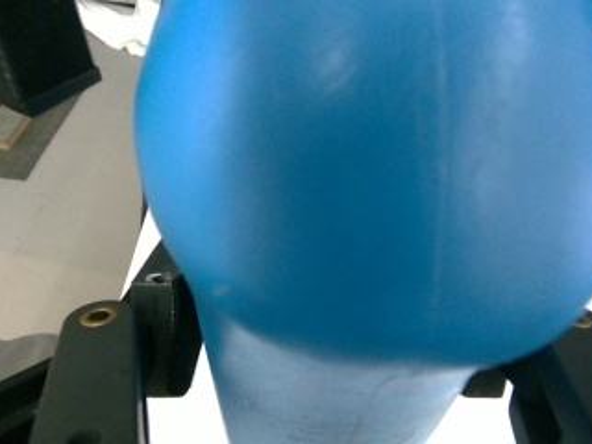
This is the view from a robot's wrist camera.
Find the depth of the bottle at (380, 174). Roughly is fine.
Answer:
It's 4 cm away.
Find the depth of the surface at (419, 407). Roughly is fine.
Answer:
It's 7 cm away.
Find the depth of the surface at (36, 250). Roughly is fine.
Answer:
It's 106 cm away.
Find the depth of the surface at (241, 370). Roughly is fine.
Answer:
It's 6 cm away.
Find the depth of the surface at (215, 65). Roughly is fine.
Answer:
It's 4 cm away.
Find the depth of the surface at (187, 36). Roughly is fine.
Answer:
It's 5 cm away.
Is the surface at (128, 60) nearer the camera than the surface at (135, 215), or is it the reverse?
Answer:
The surface at (135, 215) is the nearer one.
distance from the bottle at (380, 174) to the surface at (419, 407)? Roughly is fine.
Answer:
Estimated: 4 cm.
